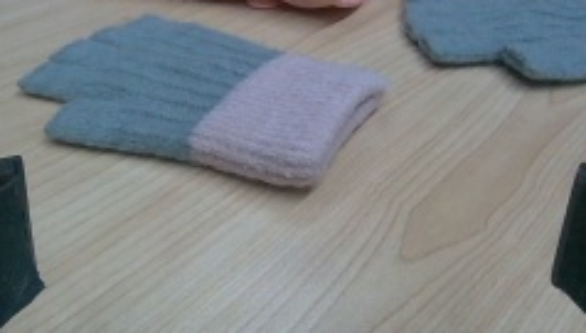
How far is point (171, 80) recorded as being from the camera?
0.782 feet

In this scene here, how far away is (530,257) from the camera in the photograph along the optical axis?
0.581ft

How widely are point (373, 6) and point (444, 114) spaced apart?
0.12 metres

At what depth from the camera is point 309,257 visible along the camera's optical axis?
17.2 centimetres

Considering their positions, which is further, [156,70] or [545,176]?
[156,70]

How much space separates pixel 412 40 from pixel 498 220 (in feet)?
0.47

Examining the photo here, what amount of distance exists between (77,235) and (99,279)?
23mm

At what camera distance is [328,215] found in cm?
18.7

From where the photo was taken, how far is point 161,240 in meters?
0.17

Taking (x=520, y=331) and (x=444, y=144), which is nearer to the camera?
(x=520, y=331)

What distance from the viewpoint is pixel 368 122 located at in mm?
235

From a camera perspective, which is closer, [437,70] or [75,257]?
[75,257]

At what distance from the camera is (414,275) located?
0.17m

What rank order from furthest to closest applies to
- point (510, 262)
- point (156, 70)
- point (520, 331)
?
1. point (156, 70)
2. point (510, 262)
3. point (520, 331)

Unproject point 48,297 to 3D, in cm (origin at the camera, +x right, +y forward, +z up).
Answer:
(-7.3, 15.4, -3.9)

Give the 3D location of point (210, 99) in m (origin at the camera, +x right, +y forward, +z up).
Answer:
(-0.035, 0.225, 0.028)

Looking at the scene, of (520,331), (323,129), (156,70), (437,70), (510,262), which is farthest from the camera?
(437,70)

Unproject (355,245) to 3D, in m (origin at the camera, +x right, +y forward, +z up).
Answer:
(0.020, 0.177, -0.026)

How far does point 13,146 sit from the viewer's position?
0.693ft

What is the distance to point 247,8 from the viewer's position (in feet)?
1.09

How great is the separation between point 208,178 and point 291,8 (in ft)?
0.56

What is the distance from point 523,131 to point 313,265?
11.9cm

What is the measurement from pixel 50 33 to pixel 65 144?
0.12 metres
